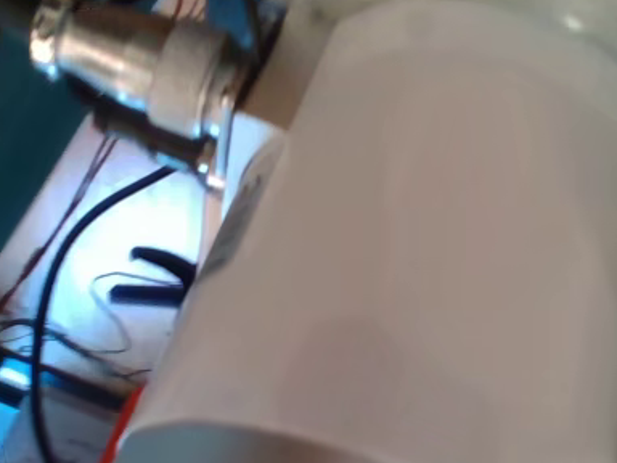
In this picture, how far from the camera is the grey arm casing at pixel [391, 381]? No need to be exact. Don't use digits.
fifteen centimetres
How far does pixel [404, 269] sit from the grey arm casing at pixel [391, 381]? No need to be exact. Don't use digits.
two centimetres
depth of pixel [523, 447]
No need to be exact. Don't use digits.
fifteen centimetres
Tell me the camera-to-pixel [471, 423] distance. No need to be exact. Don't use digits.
fifteen centimetres
